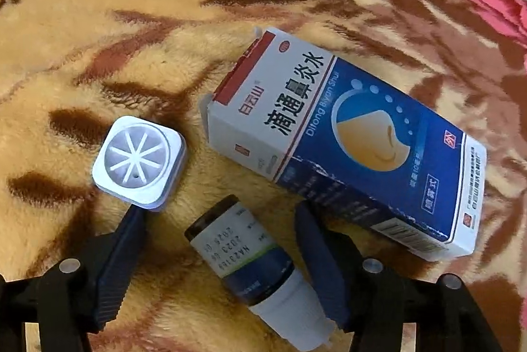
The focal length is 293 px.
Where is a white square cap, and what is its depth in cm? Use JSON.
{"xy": [140, 162], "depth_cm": 10.3}
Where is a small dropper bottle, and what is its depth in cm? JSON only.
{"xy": [253, 270], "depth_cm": 8.6}
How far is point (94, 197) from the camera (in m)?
0.111
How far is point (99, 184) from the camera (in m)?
0.101
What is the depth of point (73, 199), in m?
0.110
